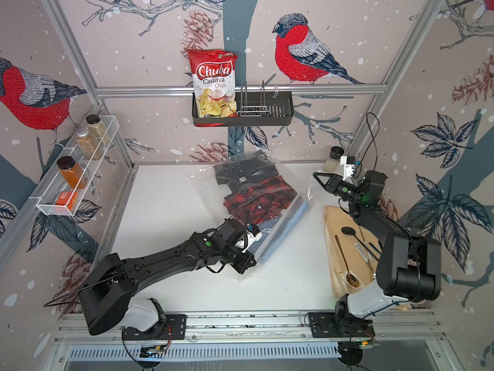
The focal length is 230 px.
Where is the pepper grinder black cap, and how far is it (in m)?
(336, 153), 1.123 m
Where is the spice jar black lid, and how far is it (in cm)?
(92, 119), 81.5 cm
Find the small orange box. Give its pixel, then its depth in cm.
(64, 199), 67.9 cm
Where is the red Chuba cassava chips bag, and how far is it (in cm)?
(213, 72), 83.0 cm
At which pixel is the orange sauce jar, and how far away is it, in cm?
(70, 170), 67.2 cm
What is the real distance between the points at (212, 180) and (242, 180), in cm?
15.1
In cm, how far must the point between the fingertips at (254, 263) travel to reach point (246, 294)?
13.6
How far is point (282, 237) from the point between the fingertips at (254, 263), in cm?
14.2
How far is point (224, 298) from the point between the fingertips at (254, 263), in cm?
17.3
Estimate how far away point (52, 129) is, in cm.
76.0
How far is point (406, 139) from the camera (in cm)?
86.1
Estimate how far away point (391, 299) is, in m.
0.505
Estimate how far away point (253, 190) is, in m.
1.083
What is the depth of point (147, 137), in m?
1.172
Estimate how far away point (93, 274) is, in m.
0.459
